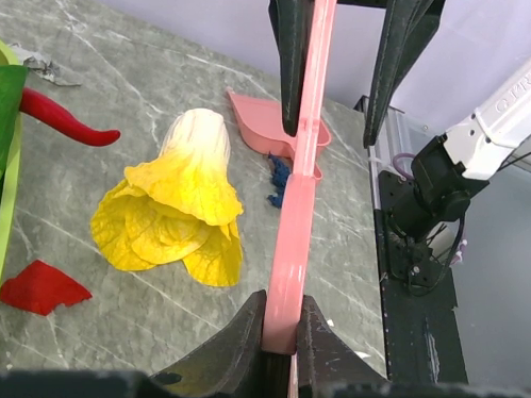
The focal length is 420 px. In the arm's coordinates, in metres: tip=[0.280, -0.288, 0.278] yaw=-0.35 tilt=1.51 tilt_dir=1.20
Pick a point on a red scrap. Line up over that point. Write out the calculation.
Red scrap: pixel (42, 286)
Spot straight below the gripper: (285, 304)
Offset right in the image ~ -0.141 m
Offset up in the image ~ 0.114 m
Image right, in the arm's axes = (cos(yaw), sin(yaw)) = (cos(-0.35), sin(-0.35)) = (0.939, -0.343)
Image up, in the arm's axes = (-sin(yaw), cos(yaw)) = (0.343, 0.939)
Move = offset right * image right + offset up * image up = -0.141 * (0.939, -0.343) + 0.114 * (0.343, 0.939) = (-0.093, 0.155) m
Target = tip + move = (0.280, -0.288) + (-0.093, 0.155) = (0.187, -0.133) m
Length of the move = sqrt((-0.093)**2 + 0.155**2) = 0.181 m
Lined up to begin with (within 0.02 m)? 0.181 >= 0.02, so no
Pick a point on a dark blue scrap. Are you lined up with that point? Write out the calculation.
Dark blue scrap: pixel (280, 169)
Spot straight below the gripper: (285, 304)
Offset right in the image ~ 0.070 m
Offset up in the image ~ 0.343 m
Image right, in the arm's axes = (cos(yaw), sin(yaw)) = (cos(-0.35), sin(-0.35)) = (0.939, -0.343)
Image up, in the arm's axes = (-sin(yaw), cos(yaw)) = (0.343, 0.939)
Move = offset right * image right + offset up * image up = 0.070 * (0.939, -0.343) + 0.343 * (0.343, 0.939) = (0.183, 0.298) m
Target = tip + move = (0.280, -0.288) + (0.183, 0.298) = (0.463, 0.010) m
Length of the move = sqrt(0.183**2 + 0.298**2) = 0.350 m
Lined up (within 0.02 m)? 0.350 >= 0.02, so no
